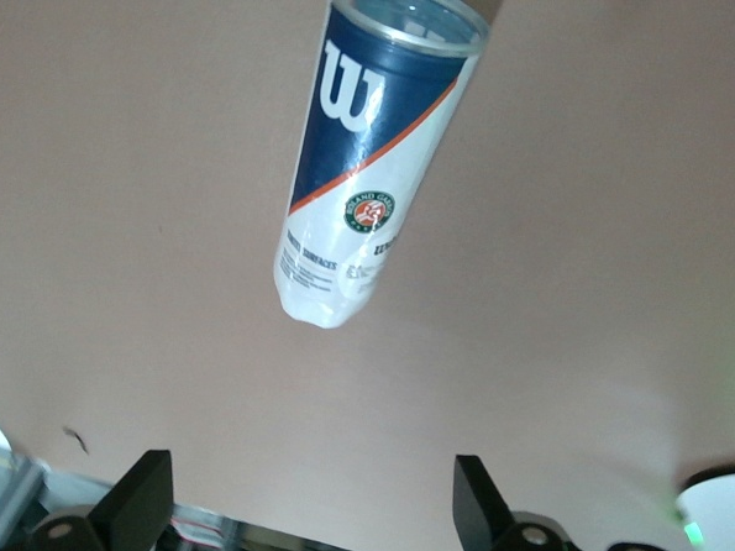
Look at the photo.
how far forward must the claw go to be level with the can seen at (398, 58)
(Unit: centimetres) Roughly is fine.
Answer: approx. 5 centimetres
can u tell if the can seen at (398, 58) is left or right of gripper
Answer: right
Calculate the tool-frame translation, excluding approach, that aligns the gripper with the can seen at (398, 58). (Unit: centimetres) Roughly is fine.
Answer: 3 centimetres right; 16 centimetres up
